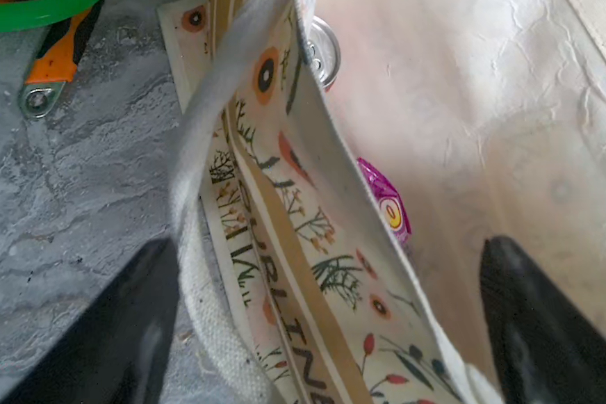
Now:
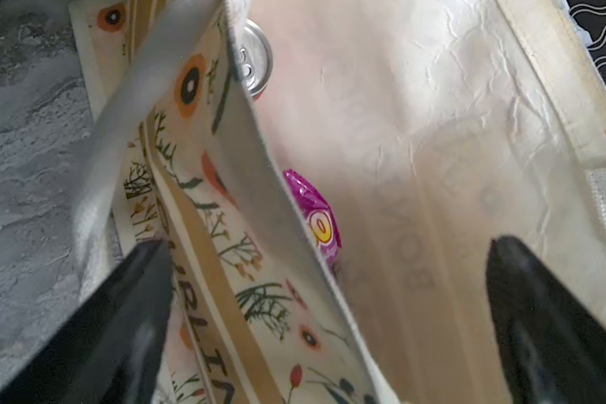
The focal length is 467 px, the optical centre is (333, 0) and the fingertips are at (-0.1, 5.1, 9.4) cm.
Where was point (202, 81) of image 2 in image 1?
[276, 70]
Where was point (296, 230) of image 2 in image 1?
[367, 208]
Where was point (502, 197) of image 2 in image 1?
[574, 189]
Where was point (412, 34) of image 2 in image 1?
[476, 26]
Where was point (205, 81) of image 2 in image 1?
[278, 69]
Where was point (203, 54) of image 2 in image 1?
[276, 46]
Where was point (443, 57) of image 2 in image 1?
[509, 48]
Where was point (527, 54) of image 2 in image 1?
[597, 44]
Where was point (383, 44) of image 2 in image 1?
[447, 38]
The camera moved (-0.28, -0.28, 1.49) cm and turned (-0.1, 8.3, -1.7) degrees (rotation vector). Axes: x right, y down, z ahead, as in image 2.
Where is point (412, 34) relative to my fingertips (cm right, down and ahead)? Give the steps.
In image 1: (476, 26)
Lens distortion: small
Without the rotation = (476, 26) rotated by (0.1, -8.3, 1.7) degrees = (404, 27)
Parallax in x = 404 − 412 = -8 px, too small to triangulate
Estimated depth ≈ 30.1 cm
Right of the camera ≈ 5.1 cm
Down from the camera ≈ 2.0 cm
Offset = (right, down, depth) − fingertips = (5.1, 2.0, 30.1) − (-0.1, 5.1, 9.4) = (5.2, -3.1, 20.7) cm
Between the fingers? no
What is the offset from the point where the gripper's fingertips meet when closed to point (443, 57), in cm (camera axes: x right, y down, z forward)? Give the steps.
In image 1: (509, 48)
Lens distortion: small
Without the rotation = (509, 48) rotated by (0.1, -8.3, 1.7) degrees = (434, 49)
Parallax in x = 434 − 443 = -9 px, too small to triangulate
Estimated depth ≈ 30.0 cm
Right of the camera ≈ 7.1 cm
Down from the camera ≈ 3.4 cm
Offset = (right, down, depth) − fingertips = (7.1, 3.4, 30.0) − (-0.1, 5.1, 9.4) = (7.2, -1.7, 20.6) cm
Between the fingers? no
